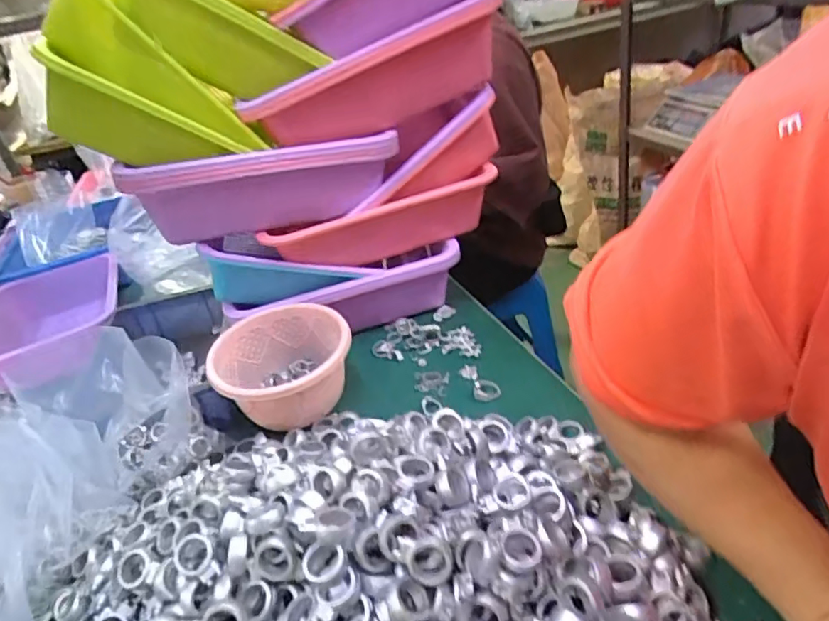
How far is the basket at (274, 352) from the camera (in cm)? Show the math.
Edges: (205, 367), (345, 367)
Physical size ≈ 15.0 cm
Apparent size = 345 − 205 = 140 px
Focal length ≈ 560 px
Depth = focal length × physical size ÷ apparent size = 560 × 15.0 ÷ 140 = 60.0 cm
